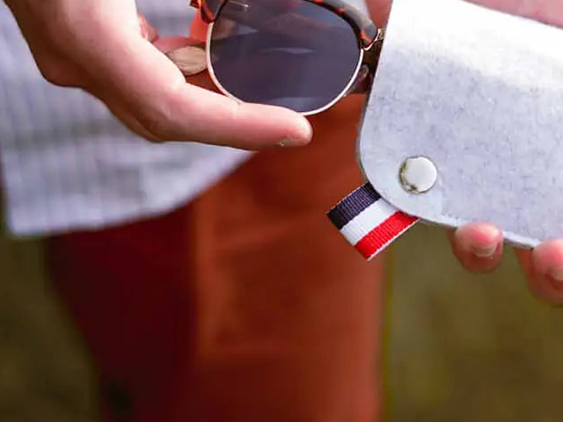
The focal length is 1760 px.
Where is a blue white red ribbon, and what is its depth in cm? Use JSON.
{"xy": [369, 220], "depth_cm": 56.4}
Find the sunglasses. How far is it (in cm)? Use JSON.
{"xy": [281, 43], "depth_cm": 56.6}
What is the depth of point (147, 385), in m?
0.753
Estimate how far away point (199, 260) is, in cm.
69.9
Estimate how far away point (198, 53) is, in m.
0.566
